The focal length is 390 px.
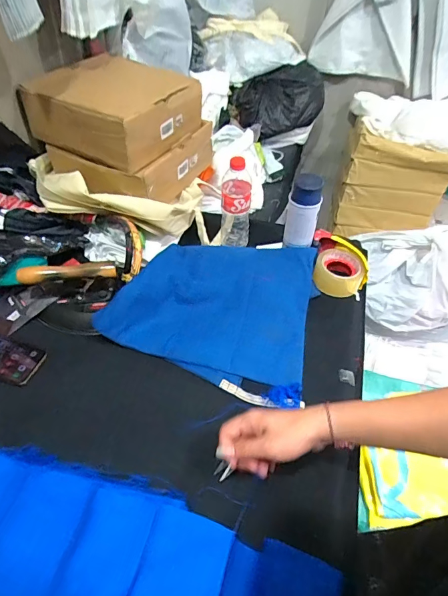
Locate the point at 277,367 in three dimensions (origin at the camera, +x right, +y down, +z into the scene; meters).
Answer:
(0.093, 0.121, 0.685)

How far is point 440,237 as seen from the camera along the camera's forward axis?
1254mm

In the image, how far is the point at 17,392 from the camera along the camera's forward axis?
2.182 feet

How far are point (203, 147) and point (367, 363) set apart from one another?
0.870 m

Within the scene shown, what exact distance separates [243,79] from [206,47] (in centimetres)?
17.0

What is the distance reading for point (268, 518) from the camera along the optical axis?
0.520 metres

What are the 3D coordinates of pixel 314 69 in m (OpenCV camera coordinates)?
(0.321, -0.816, 1.431)

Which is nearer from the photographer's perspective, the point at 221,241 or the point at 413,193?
the point at 221,241

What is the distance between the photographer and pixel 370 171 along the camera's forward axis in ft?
4.348

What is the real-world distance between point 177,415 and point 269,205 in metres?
0.714

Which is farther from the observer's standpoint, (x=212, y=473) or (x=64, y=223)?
(x=64, y=223)

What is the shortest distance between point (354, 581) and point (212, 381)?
1.101 ft

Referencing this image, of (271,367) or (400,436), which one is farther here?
(271,367)

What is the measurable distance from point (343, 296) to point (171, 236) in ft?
1.268

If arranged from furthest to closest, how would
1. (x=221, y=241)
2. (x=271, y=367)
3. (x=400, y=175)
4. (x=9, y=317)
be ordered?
(x=400, y=175), (x=221, y=241), (x=9, y=317), (x=271, y=367)

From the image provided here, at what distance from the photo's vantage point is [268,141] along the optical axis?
55.44 inches

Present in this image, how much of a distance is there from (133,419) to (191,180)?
1.764 feet

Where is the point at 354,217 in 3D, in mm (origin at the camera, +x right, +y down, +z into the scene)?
(480, -297, 1457)

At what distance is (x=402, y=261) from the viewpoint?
1.325 metres

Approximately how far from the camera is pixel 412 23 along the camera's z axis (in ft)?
4.324

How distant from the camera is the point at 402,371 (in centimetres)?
129.7

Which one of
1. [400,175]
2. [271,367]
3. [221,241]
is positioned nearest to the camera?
[271,367]

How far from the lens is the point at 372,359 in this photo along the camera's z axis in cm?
130.9
